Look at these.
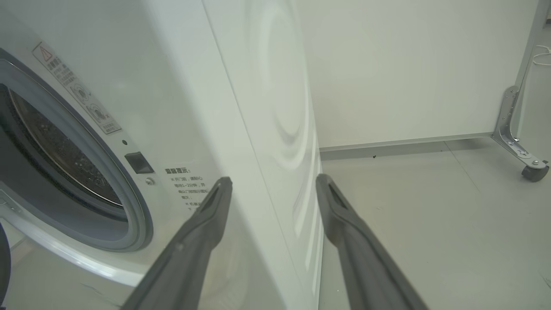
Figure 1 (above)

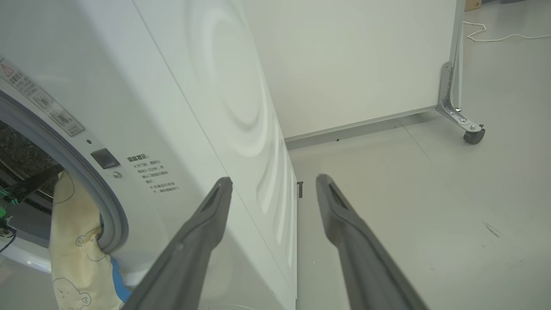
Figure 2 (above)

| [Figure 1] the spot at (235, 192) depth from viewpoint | 17 cm |
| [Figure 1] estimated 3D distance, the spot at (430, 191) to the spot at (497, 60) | 43 cm |
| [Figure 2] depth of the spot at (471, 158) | 65 cm |
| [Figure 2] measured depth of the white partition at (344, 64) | 72 cm |
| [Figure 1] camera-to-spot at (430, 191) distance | 66 cm |
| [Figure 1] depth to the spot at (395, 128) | 75 cm |
